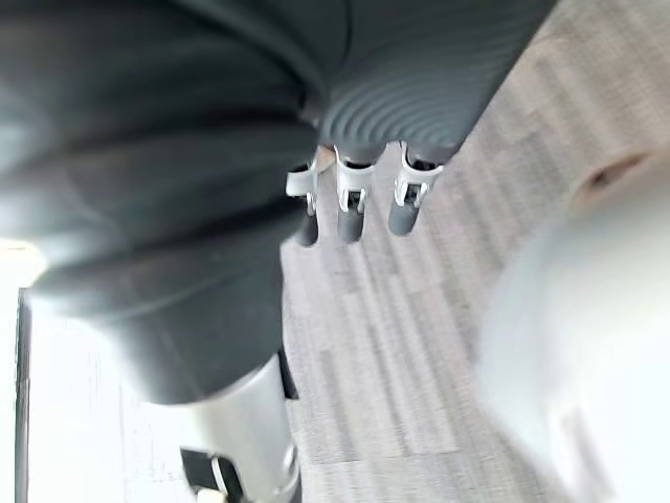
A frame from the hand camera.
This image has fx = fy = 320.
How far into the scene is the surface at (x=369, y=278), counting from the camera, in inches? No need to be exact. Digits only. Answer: 23
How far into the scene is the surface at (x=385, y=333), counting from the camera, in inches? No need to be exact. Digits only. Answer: 22
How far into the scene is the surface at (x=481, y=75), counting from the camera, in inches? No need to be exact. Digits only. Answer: 3
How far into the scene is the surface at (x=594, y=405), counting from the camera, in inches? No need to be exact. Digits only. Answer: 4
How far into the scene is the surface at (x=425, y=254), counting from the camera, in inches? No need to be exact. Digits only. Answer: 21
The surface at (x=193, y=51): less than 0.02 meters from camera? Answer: no
